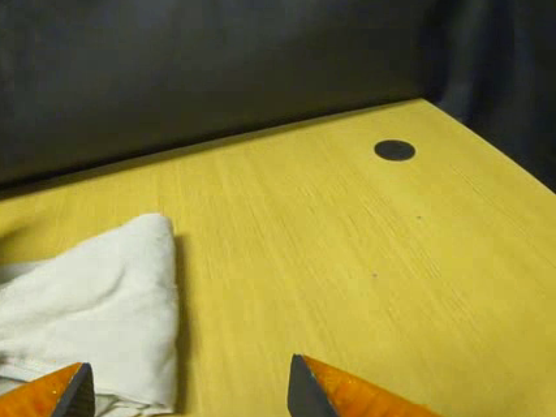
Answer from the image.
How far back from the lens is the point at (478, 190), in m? 0.468 metres, roughly.
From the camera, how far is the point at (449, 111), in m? Approximately 0.686 metres.
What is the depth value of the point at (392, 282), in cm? I'd say 37.4 centimetres.
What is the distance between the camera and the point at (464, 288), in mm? Close to 357 millimetres.
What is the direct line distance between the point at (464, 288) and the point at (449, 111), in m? Best guess: 0.449 metres.
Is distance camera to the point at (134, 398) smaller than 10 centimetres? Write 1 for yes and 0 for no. 0
